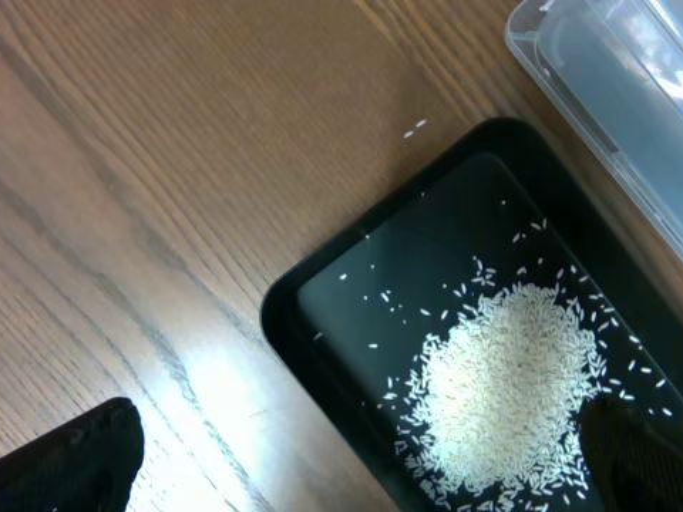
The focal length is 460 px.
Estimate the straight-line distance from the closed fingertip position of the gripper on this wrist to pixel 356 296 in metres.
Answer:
0.191

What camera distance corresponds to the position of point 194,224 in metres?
0.290

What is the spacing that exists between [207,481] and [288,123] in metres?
0.229

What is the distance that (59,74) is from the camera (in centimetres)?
29.3

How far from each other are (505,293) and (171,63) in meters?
0.255

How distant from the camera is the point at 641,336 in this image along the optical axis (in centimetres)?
28.5

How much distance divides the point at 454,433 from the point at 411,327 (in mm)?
71

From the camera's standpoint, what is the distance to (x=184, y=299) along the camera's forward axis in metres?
0.289

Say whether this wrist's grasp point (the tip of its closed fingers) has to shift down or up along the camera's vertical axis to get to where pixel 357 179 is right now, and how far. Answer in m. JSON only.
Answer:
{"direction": "up", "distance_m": 0.082}

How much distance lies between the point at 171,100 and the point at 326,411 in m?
0.213

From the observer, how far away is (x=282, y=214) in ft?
0.951

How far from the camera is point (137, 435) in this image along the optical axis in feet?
0.321

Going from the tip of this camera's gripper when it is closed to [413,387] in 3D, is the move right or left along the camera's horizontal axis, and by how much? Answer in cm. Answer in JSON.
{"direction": "right", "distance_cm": 4.2}

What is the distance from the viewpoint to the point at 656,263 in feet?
0.945

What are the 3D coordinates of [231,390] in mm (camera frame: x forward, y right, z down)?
(288, -68, 83)

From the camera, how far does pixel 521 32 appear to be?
28.8cm

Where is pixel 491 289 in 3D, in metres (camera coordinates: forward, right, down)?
(0.286, 0.094, 0.021)

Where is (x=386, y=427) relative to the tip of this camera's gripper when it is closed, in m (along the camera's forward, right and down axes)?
(0.190, 0.026, 0.072)

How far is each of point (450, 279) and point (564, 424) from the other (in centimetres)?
11.7

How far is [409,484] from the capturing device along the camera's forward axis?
28.4cm

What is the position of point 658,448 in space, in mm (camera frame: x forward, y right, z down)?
(69, 49, 30)

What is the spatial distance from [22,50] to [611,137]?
14.80 inches
